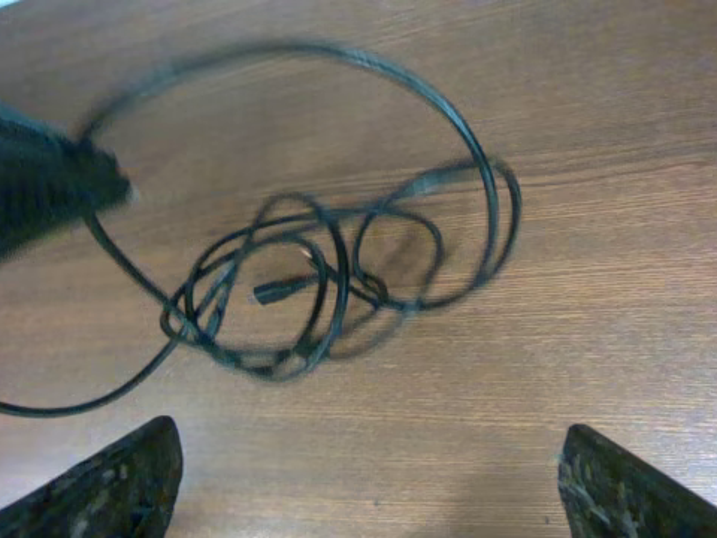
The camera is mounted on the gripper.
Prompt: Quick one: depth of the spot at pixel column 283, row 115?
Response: Close to 19.3 inches.

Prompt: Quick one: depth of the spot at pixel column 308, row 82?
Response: Close to 19.3 inches.

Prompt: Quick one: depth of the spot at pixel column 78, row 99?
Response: Close to 24.1 inches.

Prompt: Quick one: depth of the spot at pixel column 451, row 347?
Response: Close to 14.5 inches.

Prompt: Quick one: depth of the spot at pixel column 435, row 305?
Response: Close to 15.0 inches.

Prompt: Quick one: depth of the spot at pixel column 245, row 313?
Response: Close to 17.4 inches.

